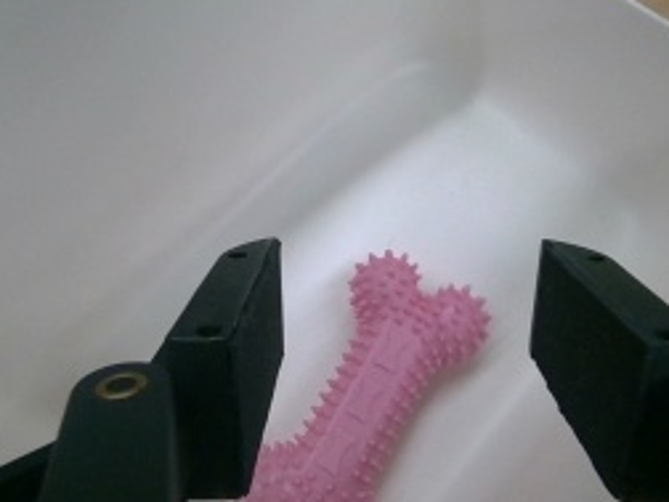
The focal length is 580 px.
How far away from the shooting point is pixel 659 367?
0.070 meters

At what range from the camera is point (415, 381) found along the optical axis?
21.7cm

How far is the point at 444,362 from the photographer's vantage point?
0.224m

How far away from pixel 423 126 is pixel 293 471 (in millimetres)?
170

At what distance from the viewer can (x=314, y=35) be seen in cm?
23.6

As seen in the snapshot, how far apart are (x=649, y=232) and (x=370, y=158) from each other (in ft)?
0.424

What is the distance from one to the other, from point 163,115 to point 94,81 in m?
0.033

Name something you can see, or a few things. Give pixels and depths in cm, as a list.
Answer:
- pink spiked bone toy (388, 405): 20.9 cm

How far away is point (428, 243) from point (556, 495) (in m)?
0.116

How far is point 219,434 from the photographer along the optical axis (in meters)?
0.079

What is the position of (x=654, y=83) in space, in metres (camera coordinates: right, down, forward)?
(0.123, -0.065, 0.217)

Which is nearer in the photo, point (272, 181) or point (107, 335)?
point (107, 335)

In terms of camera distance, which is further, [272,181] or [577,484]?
[272,181]

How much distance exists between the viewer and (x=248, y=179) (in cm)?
26.0

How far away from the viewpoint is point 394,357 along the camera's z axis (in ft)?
0.703

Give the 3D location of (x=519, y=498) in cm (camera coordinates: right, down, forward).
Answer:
(7.4, 9.8, 22.6)

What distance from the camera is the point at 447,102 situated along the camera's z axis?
285 mm

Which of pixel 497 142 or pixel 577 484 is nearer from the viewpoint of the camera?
pixel 577 484
